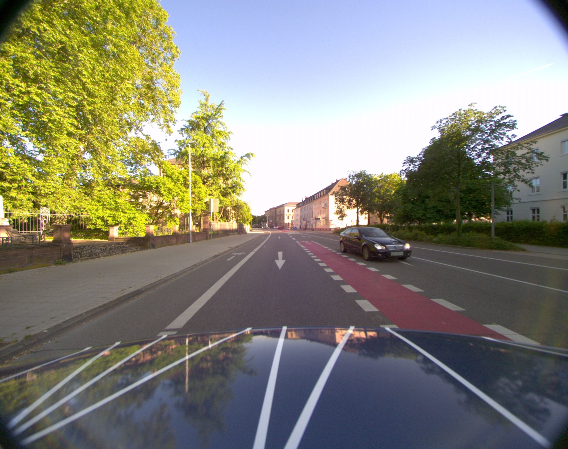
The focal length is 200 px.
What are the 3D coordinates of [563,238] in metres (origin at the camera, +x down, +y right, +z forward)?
(0.76, 18.20, 13.05)

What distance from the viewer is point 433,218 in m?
26.4

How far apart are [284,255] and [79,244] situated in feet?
37.3

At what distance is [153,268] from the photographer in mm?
7570

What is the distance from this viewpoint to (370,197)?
34.0 meters

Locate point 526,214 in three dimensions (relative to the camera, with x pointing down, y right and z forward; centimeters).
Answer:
(-174, 3385, 2801)

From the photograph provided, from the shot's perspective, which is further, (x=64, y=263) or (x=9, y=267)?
(x=64, y=263)

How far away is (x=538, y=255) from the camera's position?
10.9 m

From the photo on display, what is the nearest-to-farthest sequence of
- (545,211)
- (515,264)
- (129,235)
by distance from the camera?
1. (515,264)
2. (129,235)
3. (545,211)

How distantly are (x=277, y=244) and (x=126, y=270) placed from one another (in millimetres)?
12006

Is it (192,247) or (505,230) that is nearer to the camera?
(192,247)

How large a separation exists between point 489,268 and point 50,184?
103ft

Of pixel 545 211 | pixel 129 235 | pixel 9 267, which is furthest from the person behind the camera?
pixel 545 211

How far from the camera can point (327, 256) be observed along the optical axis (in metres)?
10.5

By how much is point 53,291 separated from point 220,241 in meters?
15.8

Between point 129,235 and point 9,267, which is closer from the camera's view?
point 9,267

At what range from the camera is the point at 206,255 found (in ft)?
36.0

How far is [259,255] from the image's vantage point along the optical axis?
11.5 meters

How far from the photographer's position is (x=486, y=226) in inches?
695

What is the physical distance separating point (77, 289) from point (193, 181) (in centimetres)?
1402

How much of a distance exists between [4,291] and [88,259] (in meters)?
4.33

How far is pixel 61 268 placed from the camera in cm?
730

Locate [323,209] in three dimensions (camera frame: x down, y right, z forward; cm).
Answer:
(-585, 1280, 6661)
